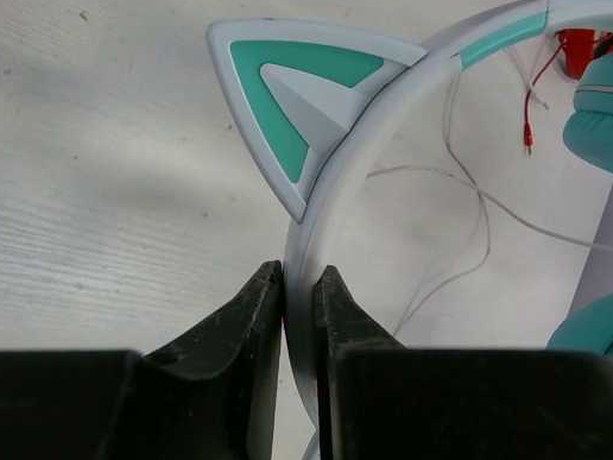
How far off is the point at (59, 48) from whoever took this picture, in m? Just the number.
0.218
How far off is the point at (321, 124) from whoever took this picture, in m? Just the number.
0.117
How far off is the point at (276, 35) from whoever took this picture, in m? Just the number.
0.112
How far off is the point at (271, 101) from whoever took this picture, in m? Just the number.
0.116
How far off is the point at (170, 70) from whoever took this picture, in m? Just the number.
0.252
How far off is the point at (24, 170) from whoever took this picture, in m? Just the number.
0.223
